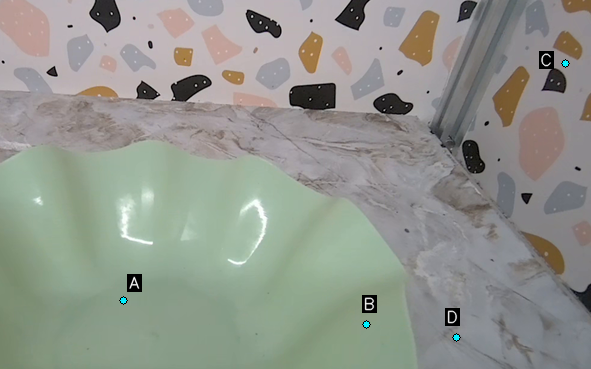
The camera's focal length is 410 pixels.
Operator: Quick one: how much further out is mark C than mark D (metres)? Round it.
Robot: about 0.17 m
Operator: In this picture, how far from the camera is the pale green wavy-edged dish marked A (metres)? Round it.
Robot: about 0.22 m
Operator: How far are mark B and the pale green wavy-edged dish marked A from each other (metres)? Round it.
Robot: about 0.13 m
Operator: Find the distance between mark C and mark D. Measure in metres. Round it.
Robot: about 0.28 m
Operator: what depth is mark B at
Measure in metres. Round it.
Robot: about 0.17 m
